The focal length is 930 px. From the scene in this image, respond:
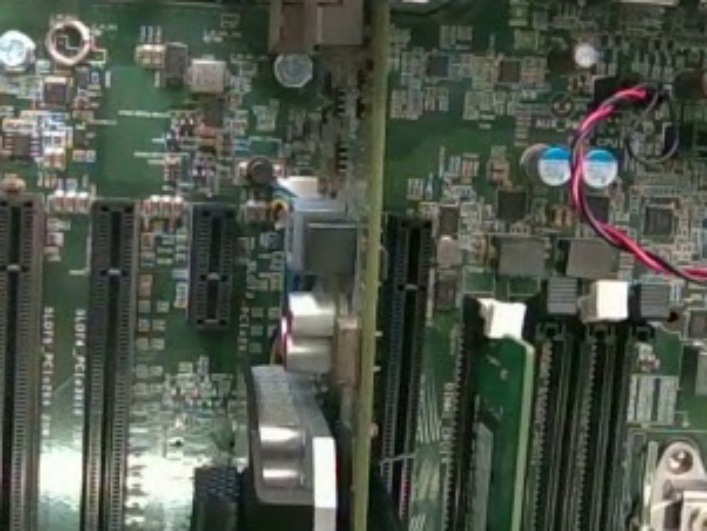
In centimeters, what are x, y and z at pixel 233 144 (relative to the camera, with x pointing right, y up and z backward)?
(-2.6, 2.6, -19.6)

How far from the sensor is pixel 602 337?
8.22 inches

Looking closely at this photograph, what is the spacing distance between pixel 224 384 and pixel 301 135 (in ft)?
0.186

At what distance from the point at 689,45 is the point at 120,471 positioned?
0.154 metres

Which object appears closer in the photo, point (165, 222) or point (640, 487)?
point (165, 222)

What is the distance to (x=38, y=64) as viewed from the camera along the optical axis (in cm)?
18.7

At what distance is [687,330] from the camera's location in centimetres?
21.8

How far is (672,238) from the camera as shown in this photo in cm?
21.4

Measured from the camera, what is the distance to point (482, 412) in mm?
201

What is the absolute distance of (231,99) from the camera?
19.4 centimetres

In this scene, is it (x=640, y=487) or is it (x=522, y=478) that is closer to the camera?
(x=522, y=478)

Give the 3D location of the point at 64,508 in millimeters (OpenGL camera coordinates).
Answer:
(-63, -53, -199)

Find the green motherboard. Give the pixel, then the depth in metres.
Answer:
[88,123], 0.190 metres

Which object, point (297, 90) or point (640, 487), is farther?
point (640, 487)

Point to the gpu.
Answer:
(360, 337)

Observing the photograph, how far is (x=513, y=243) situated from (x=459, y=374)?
0.102 feet

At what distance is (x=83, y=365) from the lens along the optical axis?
0.196 meters

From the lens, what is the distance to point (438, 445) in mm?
211

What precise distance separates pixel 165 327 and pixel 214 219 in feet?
0.087
